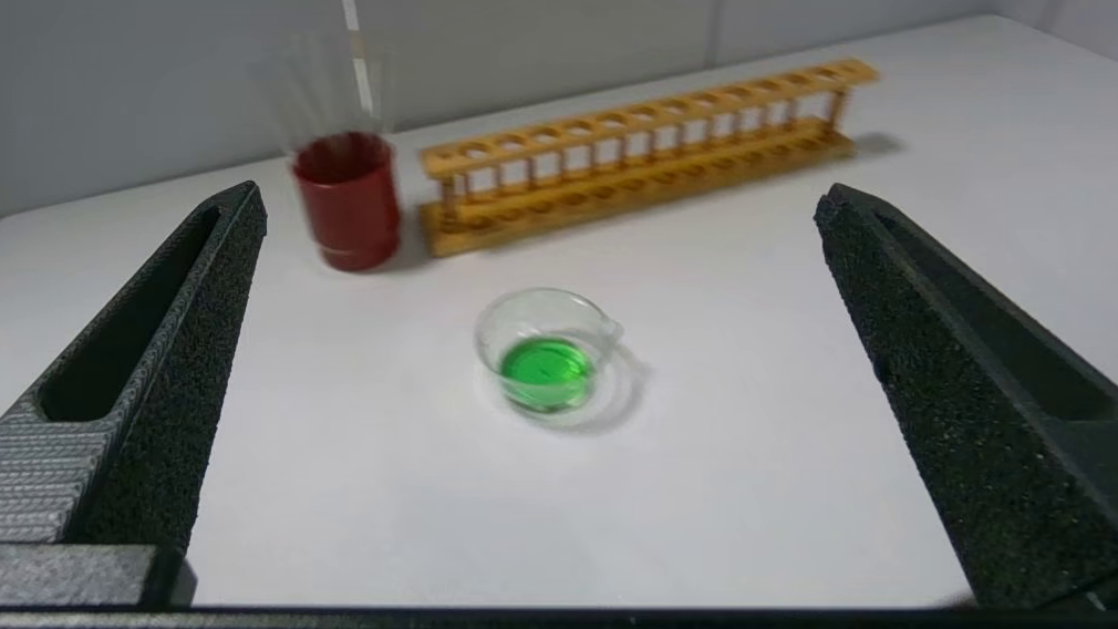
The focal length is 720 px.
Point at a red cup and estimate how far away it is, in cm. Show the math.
Pixel: (344, 162)
Opposite edges: (335, 135), (374, 265)
Apparent size = √((374 − 335)² + (265 − 135)²) = 136 px
Actual size ≈ 10.8 cm
Depth = focal length × actual size / apparent size = 720 × 10.8 / 136 = 57.2 cm
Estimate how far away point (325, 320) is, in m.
0.527
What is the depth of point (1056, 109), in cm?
68.6
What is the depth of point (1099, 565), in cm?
6.5
